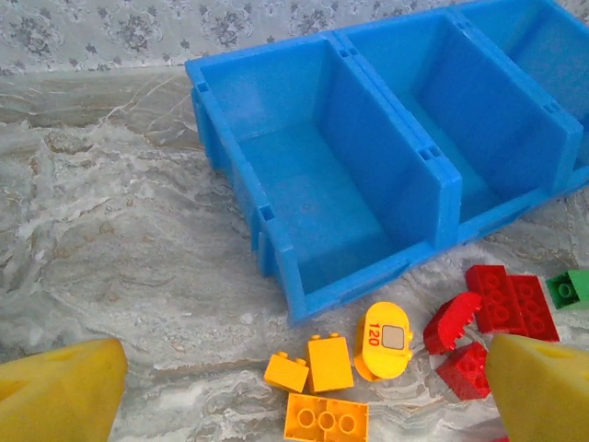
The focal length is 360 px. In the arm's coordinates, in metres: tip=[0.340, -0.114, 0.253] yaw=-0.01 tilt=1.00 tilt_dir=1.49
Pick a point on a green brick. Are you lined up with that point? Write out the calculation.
Green brick: pixel (567, 287)
Going straight down, the gripper lands at: (269, 415)
Error right in the image ≈ 0.287 m
Error up in the image ≈ 0.113 m
Image right, in the arm's axes = (cos(yaw), sin(yaw)) = (cos(-0.01), sin(-0.01)) = (1.000, -0.010)
Image up, in the arm's axes = (-sin(yaw), cos(yaw)) = (0.010, 1.000)
Move = error right × image right + error up × image up = 0.287 × (1.000, -0.010) + 0.113 × (0.010, 1.000) = (0.288, 0.110) m
Target = tip + move = (0.340, -0.114) + (0.288, 0.110) = (0.628, -0.004) m
Distance to move = √(0.288² + 0.110²) = 0.308 m
Lined up (within 0.02 m)? 0.308 ≥ 0.02, so no
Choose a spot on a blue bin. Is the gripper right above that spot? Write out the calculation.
Blue bin: pixel (375, 146)
Going straight down, the gripper lands at: (269, 415)
Error right in the image ≈ 0.087 m
Error up in the image ≈ 0.226 m
Image right, in the arm's axes = (cos(yaw), sin(yaw)) = (cos(-0.01), sin(-0.01)) = (1.000, -0.010)
Image up, in the arm's axes = (-sin(yaw), cos(yaw)) = (0.010, 1.000)
Move = error right × image right + error up × image up = 0.087 × (1.000, -0.010) + 0.226 × (0.010, 1.000) = (0.089, 0.225) m
Target = tip + move = (0.340, -0.114) + (0.089, 0.225) = (0.429, 0.111) m
Distance to move = √(0.089² + 0.225²) = 0.242 m
Lined up (within 0.02 m)? 0.242 ≥ 0.02, so no
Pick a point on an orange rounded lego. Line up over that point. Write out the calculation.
Orange rounded lego: pixel (383, 354)
Going straight down, the gripper lands at: (269, 415)
Error right in the image ≈ 0.090 m
Error up in the image ≈ 0.044 m
Image right, in the arm's axes = (cos(yaw), sin(yaw)) = (cos(-0.01), sin(-0.01)) = (1.000, -0.010)
Image up, in the arm's axes = (-sin(yaw), cos(yaw)) = (0.010, 1.000)
Move = error right × image right + error up × image up = 0.090 × (1.000, -0.010) + 0.044 × (0.010, 1.000) = (0.090, 0.043) m
Target = tip + move = (0.340, -0.114) + (0.090, 0.043) = (0.430, -0.071) m
Distance to move = √(0.090² + 0.043²) = 0.100 m
Lined up already (within 0.02 m)? 0.100 ≥ 0.02, so no
